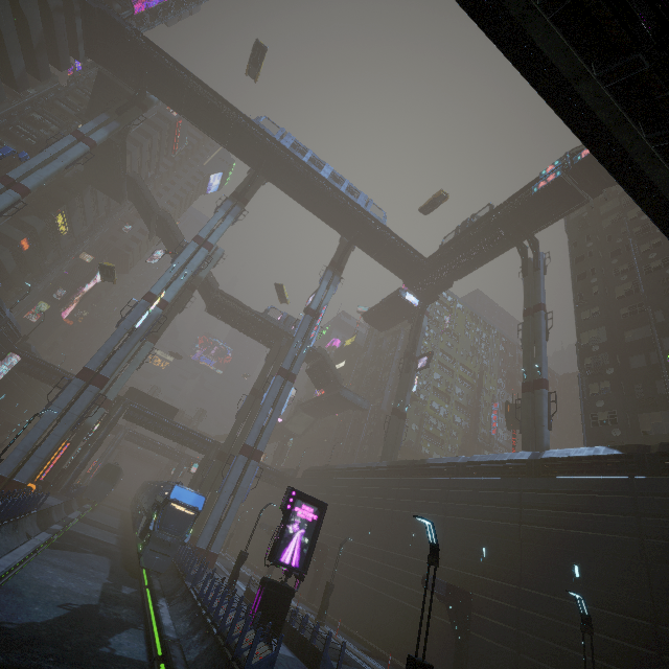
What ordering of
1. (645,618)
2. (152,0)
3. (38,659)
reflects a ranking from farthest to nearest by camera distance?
1. (152,0)
2. (645,618)
3. (38,659)

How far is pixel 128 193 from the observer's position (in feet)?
173

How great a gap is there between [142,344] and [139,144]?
1611 inches

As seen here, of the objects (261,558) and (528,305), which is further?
(261,558)

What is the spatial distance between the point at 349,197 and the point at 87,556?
145ft

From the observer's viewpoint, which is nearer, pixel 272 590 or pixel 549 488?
pixel 272 590

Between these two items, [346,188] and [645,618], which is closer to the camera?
[645,618]

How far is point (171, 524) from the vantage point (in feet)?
78.0

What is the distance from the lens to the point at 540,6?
459 cm

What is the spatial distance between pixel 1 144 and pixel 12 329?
23964 mm

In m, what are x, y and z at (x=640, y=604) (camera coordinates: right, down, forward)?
(13.29, 11.74, 14.54)

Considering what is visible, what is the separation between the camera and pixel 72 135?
3491 centimetres

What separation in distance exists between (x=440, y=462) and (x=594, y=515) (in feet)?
40.7

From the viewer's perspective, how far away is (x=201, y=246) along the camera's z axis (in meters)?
38.4

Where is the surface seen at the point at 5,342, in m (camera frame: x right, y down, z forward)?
(-36.18, 0.86, 36.81)

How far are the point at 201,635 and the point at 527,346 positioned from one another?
3280 centimetres

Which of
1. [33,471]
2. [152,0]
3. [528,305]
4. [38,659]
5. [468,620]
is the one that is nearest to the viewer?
[38,659]

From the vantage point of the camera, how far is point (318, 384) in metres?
55.4

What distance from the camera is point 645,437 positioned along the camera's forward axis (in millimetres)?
26891

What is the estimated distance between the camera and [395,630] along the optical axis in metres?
23.6

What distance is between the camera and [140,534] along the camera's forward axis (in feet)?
83.7

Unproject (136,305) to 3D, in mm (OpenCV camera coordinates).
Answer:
(-19191, -2785, 32406)

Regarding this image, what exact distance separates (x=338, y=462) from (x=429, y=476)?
1403 inches
